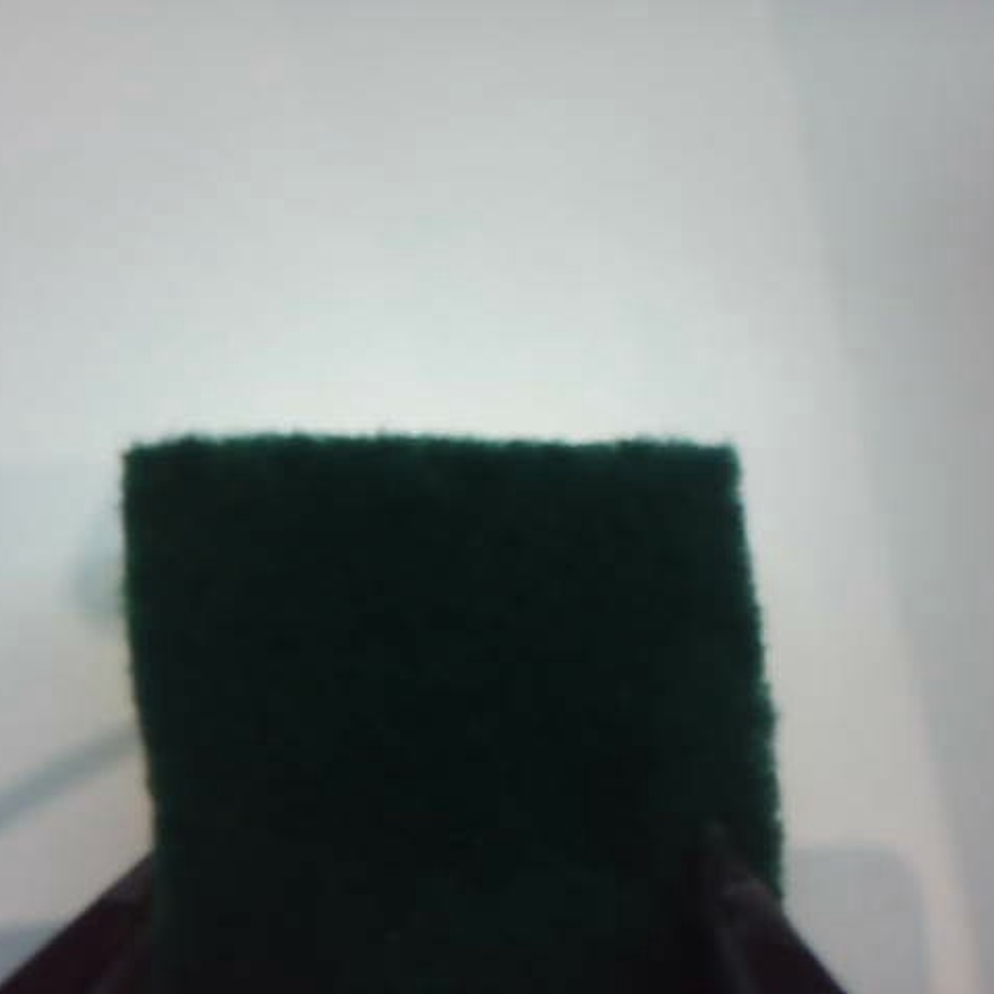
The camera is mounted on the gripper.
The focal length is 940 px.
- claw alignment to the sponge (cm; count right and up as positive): 0.1, 1.5
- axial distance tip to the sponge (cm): 1.0
